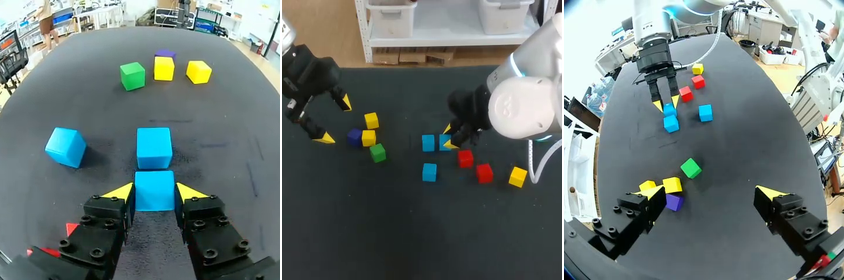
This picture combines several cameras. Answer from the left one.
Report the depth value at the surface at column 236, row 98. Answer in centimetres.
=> ~19.6 centimetres
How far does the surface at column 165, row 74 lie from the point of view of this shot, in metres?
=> ~0.213 metres
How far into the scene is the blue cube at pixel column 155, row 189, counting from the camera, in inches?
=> ~4.0 inches
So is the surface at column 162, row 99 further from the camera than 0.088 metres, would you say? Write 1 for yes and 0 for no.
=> 1
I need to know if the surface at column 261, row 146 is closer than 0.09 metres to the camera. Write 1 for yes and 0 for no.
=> 0
